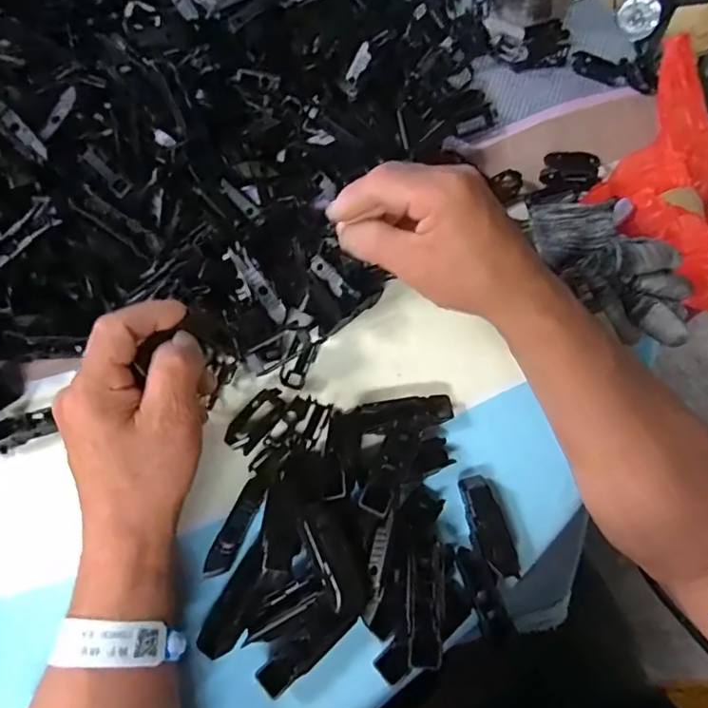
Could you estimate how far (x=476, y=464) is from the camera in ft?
1.240

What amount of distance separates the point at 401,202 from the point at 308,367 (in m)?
0.145

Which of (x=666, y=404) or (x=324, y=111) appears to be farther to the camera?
(x=324, y=111)

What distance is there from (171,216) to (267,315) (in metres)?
0.107

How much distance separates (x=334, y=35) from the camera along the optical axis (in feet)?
1.680

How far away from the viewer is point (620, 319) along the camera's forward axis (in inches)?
16.02

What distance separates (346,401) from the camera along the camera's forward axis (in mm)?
396

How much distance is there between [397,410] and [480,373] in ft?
0.237

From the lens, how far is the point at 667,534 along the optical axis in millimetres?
330

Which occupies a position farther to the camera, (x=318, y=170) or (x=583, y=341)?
(x=318, y=170)

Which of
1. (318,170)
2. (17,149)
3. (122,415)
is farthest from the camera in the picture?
(318,170)

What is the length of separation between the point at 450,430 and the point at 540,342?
9.4 cm

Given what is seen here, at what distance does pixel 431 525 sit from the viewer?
35.2 cm

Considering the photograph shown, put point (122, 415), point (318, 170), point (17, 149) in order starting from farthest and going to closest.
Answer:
1. point (318, 170)
2. point (17, 149)
3. point (122, 415)

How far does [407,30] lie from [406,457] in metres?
0.414

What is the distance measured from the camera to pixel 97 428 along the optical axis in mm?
282

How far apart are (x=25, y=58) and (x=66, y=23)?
0.083 meters

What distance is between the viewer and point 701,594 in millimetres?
332

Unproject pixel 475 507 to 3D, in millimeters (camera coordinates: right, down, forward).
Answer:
(79, 98, 353)

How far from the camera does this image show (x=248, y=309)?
0.408 m

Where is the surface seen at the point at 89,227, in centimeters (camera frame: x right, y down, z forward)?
(-18.8, -9.0, 40.0)

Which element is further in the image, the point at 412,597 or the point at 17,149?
the point at 17,149

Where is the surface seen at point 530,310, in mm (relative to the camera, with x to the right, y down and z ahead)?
(105, -26, 325)
